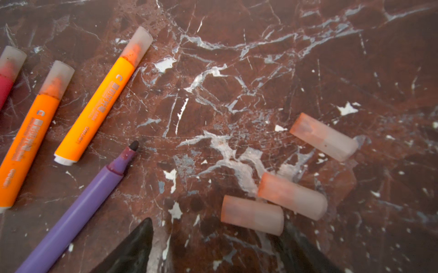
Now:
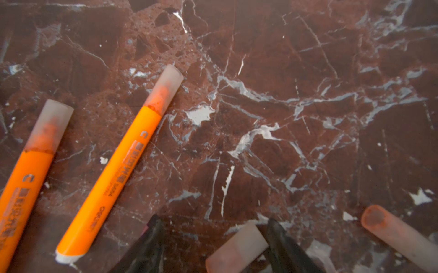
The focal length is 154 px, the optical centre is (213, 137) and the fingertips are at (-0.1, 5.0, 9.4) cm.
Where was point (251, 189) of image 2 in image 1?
[200, 114]
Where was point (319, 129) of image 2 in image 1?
[261, 64]
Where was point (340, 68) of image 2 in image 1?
[284, 16]
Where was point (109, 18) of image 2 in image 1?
[103, 6]
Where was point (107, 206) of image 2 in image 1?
[90, 127]
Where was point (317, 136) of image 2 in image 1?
[259, 70]
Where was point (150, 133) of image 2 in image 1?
[124, 78]
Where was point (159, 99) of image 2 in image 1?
[132, 52]
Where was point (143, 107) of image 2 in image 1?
[119, 58]
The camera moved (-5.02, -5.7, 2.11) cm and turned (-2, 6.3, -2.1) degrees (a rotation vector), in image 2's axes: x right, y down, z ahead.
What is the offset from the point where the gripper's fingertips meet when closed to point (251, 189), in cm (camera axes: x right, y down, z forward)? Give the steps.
Same point in image 1: (200, 114)
Lens distortion: small
With the camera's turn undone = (200, 114) rotated by (2, -6.3, 2.1) degrees = (184, 107)
Disparity in y = 107 - 189 = -82 px
Pixels from centre = 107 - 137 = -30 px
Depth = (focal length · move down - pixels from centre · move ahead) / disparity = (154 · (-5.7) - (-30) · 2.11) / (-82) = (-877.8 - (-63.3)) / (-82) = -814.5 / (-82) = 9.9 cm
Right of the camera ≈ 2.4 cm
Down from the camera ≈ 3.2 cm
From the fingertips = (right, down, depth) - fingertips = (2.4, 3.2, 9.9) - (-0.1, 5.0, 9.4) = (2.5, -1.8, 0.5) cm
If I closed now, would that point be between the fingertips? maybe
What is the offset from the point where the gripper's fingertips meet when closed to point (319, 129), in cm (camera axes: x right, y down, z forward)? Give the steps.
Same point in image 1: (261, 64)
Lens distortion: small
With the camera's turn undone = (261, 64) rotated by (2, -6.3, 2.1) degrees = (246, 61)
Disparity in x = 246 - 319 = -73 px
Pixels from centre = 246 - 213 = 33 px
Depth = (focal length · move right - pixels from centre · move ahead) / disparity = (154 · (-5.02) - 33 · 2.11) / (-73) = (-773.08 - 69.63) / (-73) = -842.71 / (-73) = 11.5 cm
Right of the camera = (x - centre x) · depth / focal length = (319 - 213) · 11.5 / 154 = 7.9 cm
Down from the camera = (y - centre y) · depth / focal length = (129 - 137) · 11.5 / 154 = -0.6 cm
From the fingertips = (right, down, depth) - fingertips = (7.9, -0.6, 11.5) - (-0.1, 5.0, 9.4) = (8.0, -5.6, 2.1) cm
If I closed now, would that point be between the fingertips? no
